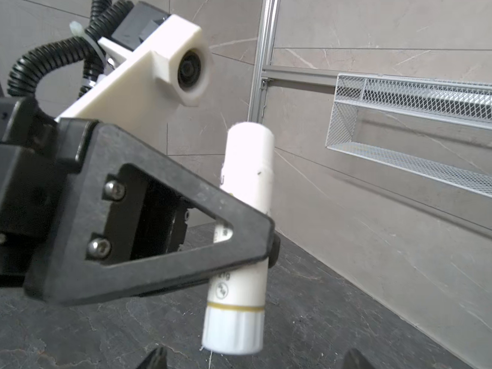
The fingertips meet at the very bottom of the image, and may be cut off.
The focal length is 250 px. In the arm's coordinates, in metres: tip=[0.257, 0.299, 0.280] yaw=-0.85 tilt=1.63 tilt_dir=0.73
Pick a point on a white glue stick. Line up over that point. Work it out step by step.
White glue stick: at (247, 161)
Going straight down, the gripper lands at: (253, 361)
Offset right in the picture ≈ -0.014 m
Offset up in the picture ≈ 0.044 m
Picture right, in the arm's axes = (cos(yaw), sin(yaw)) = (cos(-0.85), sin(-0.85)) = (0.660, -0.751)
Picture up, in the arm's axes = (-sin(yaw), cos(yaw)) = (0.751, 0.660)
Move = offset right · picture right + offset up · picture up = -0.014 · (0.660, -0.751) + 0.044 · (0.751, 0.660) = (0.024, 0.040) m
Goal = tip + move = (0.257, 0.299) + (0.024, 0.040) = (0.281, 0.339) m
Distance to move = √(0.024² + 0.040²) = 0.047 m
Lined up before moving (within 0.02 m)? 0.047 ≥ 0.02, so no
